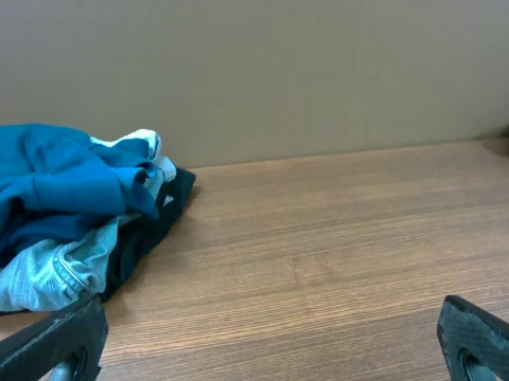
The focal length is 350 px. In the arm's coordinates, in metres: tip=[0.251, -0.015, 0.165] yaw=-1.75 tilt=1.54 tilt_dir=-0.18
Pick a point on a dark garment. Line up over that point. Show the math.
Dark garment: pixel (37, 183)
Spot straight below the gripper: below the image
Gap right in the image ~ -0.214 m
Gap up in the image ~ 0.203 m
Image right, in the arm's axes = (cos(yaw), sin(yaw)) = (cos(-1.75), sin(-1.75)) = (-0.178, -0.984)
Image up, in the arm's axes = (-sin(yaw), cos(yaw)) = (0.984, -0.178)
Move = gap right * image right + gap up * image up = -0.214 * (-0.178, -0.984) + 0.203 * (0.984, -0.178) = (0.238, 0.174) m
New position = tip + move = (0.251, -0.015) + (0.238, 0.174) = (0.489, 0.159) m
Distance to move = sqrt(0.238**2 + 0.174**2) = 0.295 m
Lined up before moving (within 0.02 m)? 0.295 >= 0.02, so no
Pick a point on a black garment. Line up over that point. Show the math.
Black garment: pixel (141, 234)
Spot straight below the gripper: below the image
Gap right in the image ~ -0.158 m
Gap up in the image ~ 0.259 m
Image right, in the arm's axes = (cos(yaw), sin(yaw)) = (cos(-1.75), sin(-1.75)) = (-0.178, -0.984)
Image up, in the arm's axes = (-sin(yaw), cos(yaw)) = (0.984, -0.178)
Move = gap right * image right + gap up * image up = -0.158 * (-0.178, -0.984) + 0.259 * (0.984, -0.178) = (0.283, 0.109) m
New position = tip + move = (0.251, -0.015) + (0.283, 0.109) = (0.534, 0.094) m
Distance to move = sqrt(0.283**2 + 0.109**2) = 0.303 m
Lined up before moving (within 0.02 m)? 0.303 >= 0.02, so no
